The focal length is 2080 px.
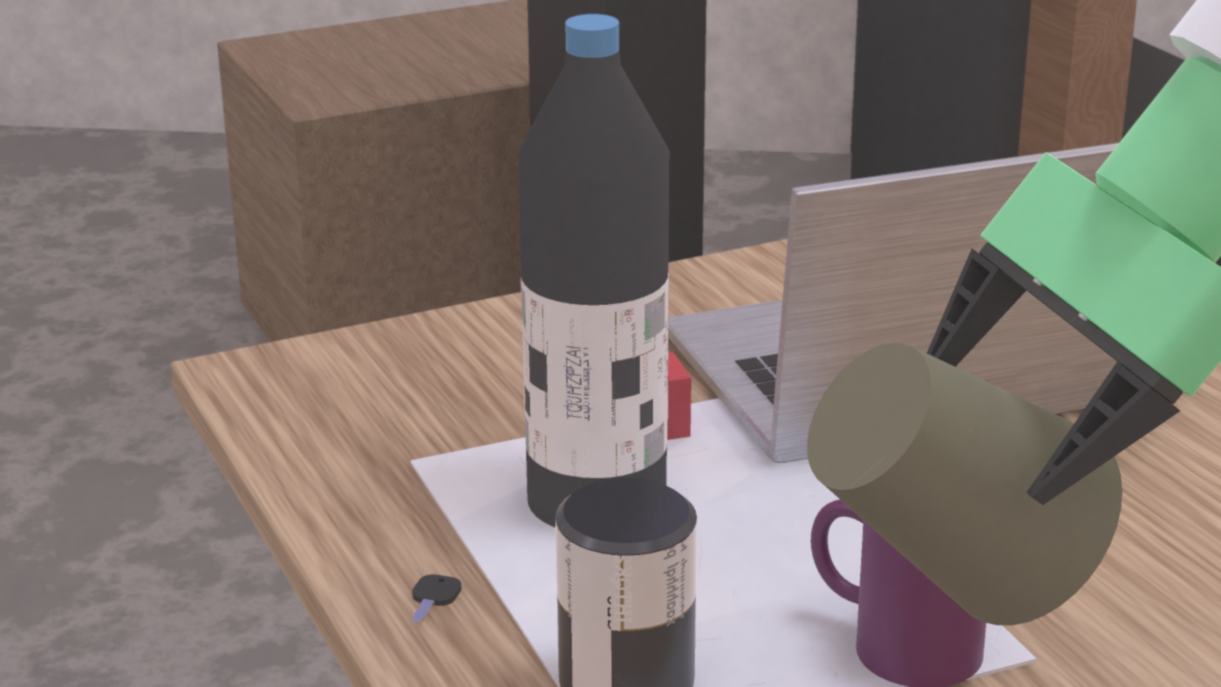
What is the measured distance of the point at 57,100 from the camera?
4.440 meters

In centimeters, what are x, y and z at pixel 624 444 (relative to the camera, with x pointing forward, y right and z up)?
(124.7, 0.8, -6.0)

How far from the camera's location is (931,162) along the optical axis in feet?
9.546

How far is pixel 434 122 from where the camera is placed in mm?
3209

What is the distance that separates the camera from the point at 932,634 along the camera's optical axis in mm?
1112

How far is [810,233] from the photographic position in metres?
1.258

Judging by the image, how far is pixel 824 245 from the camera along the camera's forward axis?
1.266 metres

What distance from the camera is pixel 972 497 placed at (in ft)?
2.556

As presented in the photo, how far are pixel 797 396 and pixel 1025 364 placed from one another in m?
0.164

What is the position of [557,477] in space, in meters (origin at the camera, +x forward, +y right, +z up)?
(1.262, -0.032, -0.081)

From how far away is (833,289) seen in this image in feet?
4.220

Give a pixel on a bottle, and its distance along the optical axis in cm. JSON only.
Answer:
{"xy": [593, 277], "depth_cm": 119.5}

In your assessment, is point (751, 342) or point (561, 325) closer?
point (561, 325)

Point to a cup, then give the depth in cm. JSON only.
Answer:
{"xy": [961, 482], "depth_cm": 77.6}

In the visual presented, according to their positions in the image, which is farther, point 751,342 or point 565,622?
point 751,342

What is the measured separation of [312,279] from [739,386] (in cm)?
189.4

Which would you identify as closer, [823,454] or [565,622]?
[823,454]

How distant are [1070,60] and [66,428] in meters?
1.657

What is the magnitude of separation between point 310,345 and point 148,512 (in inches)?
62.94
